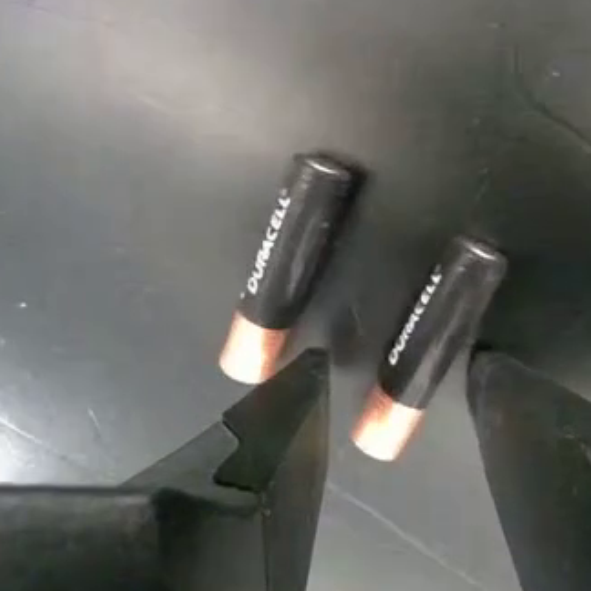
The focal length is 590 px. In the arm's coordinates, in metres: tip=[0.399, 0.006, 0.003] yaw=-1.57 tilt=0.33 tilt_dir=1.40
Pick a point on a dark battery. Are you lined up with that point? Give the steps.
Dark battery: at (425, 343)
Going straight down, the gripper lands at: (408, 378)
Error right in the image ≈ 0.003 m
Error up in the image ≈ 0.008 m
Image right, in the arm's axes = (cos(yaw), sin(yaw)) = (cos(-1.57), sin(-1.57)) = (0.001, -1.000)
Image up, in the arm's axes = (-sin(yaw), cos(yaw)) = (1.000, 0.001)
Move = error right × image right + error up × image up = 0.003 × (0.001, -1.000) + 0.008 × (1.000, 0.001) = (0.008, -0.003) m
Goal = tip + move = (0.399, 0.006) + (0.008, -0.003) = (0.407, 0.003) m
Length of the move = √(0.008² + (-0.003)²) = 0.009 m
Lined up (within 0.02 m)? 0.009 < 0.02, so yes
